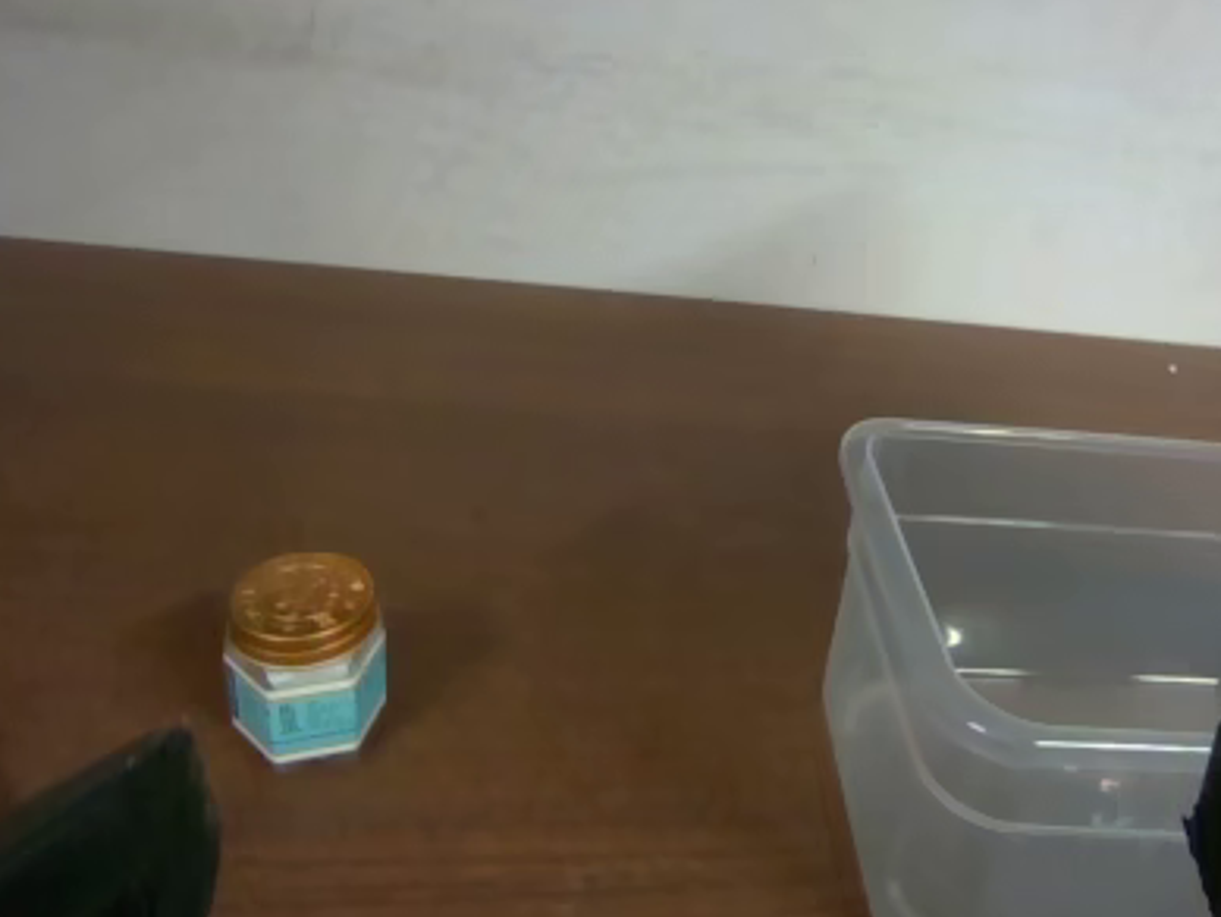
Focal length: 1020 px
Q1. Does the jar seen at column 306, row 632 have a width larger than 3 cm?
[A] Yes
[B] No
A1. [A] Yes

